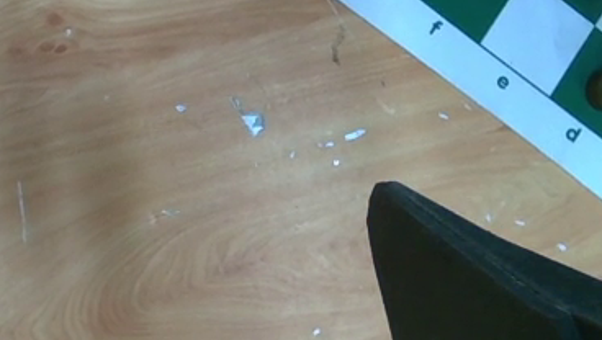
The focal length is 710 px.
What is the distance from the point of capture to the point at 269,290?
11.21 inches

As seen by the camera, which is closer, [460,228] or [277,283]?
[460,228]

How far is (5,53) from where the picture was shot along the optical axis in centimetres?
24.7

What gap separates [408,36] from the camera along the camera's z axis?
294mm

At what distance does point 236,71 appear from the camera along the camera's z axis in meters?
0.28

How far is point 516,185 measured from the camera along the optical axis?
0.31 metres

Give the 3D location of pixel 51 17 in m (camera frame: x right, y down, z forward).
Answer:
(-0.094, -0.057, 0.251)

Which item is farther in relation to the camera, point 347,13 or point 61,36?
point 347,13

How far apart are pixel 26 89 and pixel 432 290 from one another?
7.28 inches

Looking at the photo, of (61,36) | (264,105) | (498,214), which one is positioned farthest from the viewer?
(498,214)

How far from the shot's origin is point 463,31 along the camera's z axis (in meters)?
0.30

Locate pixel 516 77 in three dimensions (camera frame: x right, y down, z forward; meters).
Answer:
(0.087, -0.039, 0.310)

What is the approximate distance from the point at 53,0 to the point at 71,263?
10.0cm

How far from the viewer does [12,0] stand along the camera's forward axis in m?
0.25

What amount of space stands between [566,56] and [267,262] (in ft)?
0.50

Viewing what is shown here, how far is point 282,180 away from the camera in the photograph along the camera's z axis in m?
0.28

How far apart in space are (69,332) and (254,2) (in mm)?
146

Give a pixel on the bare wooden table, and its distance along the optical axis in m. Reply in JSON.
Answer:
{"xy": [115, 30], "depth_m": 0.259}
